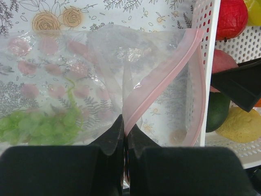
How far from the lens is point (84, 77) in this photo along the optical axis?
0.898 ft

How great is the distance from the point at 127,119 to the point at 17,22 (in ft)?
0.77

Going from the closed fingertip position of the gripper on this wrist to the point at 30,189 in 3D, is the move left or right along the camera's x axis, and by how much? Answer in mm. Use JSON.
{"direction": "left", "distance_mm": 16}

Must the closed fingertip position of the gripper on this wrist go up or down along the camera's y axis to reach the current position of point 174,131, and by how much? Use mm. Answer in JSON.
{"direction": "down", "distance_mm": 52}

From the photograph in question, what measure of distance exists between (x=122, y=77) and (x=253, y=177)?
45.5 centimetres

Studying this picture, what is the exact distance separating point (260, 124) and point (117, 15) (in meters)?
0.33

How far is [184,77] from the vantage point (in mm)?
319

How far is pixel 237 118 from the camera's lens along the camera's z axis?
0.31m

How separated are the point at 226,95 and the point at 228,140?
17.8 centimetres

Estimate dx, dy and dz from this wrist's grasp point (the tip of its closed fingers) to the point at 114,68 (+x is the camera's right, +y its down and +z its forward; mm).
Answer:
(-20, -72, 130)

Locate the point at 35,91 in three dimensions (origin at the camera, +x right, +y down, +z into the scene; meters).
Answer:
(-0.150, -0.013, 0.262)

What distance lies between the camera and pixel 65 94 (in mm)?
274

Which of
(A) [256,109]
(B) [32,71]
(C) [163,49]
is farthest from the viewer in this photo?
(A) [256,109]

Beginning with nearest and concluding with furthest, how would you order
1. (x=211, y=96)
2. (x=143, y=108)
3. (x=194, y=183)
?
(x=194, y=183), (x=143, y=108), (x=211, y=96)

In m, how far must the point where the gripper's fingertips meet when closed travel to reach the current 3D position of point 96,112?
0.15

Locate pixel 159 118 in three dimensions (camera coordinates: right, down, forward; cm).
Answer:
(6.7, 3.9, 33.1)

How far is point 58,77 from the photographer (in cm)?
26.4

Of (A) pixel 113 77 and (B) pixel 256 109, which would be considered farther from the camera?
(B) pixel 256 109

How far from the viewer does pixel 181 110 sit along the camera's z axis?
0.34 metres

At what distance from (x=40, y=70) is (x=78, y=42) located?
7.6cm

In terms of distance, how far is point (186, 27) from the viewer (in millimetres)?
294

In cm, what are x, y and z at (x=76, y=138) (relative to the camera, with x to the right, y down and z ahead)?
(-9.3, 7.3, 29.5)

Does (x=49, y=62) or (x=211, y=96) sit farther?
(x=211, y=96)

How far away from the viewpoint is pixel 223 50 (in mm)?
323

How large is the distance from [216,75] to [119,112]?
0.17 m

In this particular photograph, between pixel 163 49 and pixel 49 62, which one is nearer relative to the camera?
pixel 49 62

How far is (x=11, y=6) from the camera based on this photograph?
0.739ft
